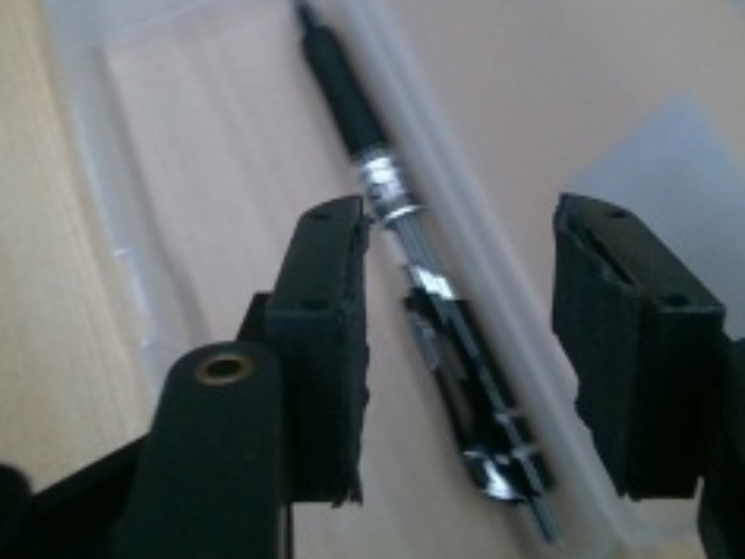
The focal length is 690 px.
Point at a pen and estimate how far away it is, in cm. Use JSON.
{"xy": [494, 440], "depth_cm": 14.7}
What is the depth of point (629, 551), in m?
0.141
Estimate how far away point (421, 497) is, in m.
0.146
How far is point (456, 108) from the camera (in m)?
0.181
